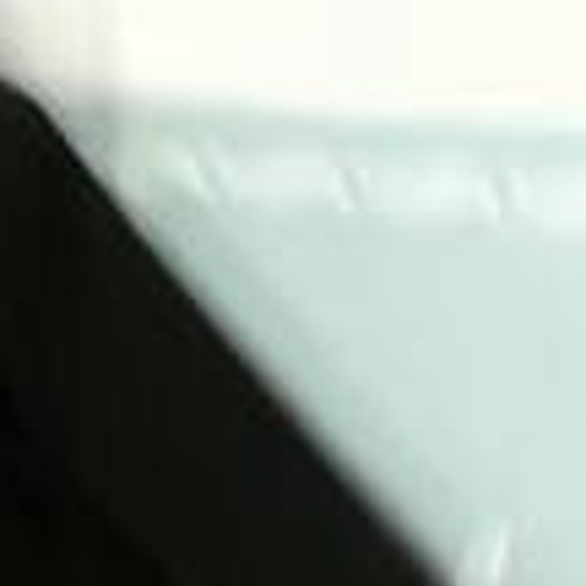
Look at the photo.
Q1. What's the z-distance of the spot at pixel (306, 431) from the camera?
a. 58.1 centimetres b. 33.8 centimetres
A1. b

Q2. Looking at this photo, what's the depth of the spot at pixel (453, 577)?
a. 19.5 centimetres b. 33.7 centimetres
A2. b

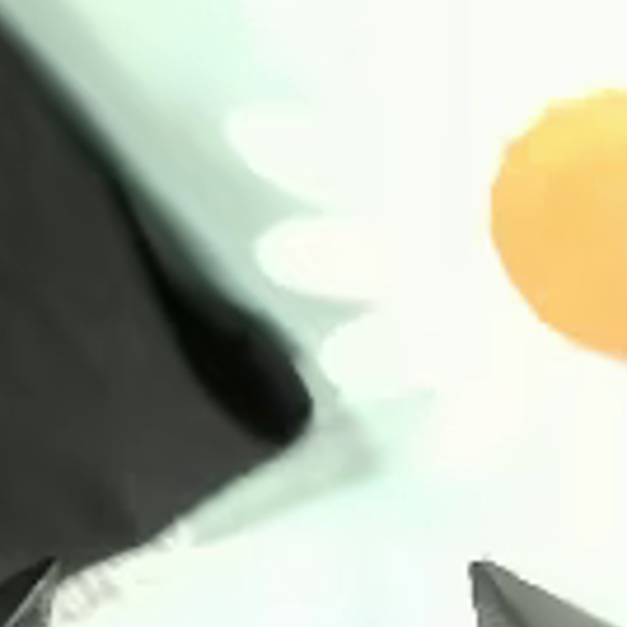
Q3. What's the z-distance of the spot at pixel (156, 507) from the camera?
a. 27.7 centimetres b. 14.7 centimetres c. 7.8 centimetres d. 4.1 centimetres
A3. a

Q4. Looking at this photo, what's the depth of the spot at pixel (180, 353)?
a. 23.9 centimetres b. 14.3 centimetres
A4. a

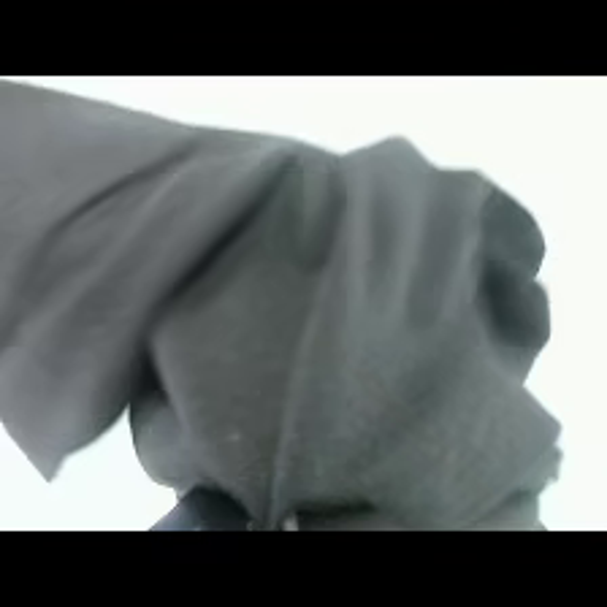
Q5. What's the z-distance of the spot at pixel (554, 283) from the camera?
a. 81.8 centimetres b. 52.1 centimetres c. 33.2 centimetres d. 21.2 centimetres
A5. c

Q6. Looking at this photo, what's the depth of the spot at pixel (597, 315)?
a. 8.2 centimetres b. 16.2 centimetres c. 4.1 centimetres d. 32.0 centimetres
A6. d

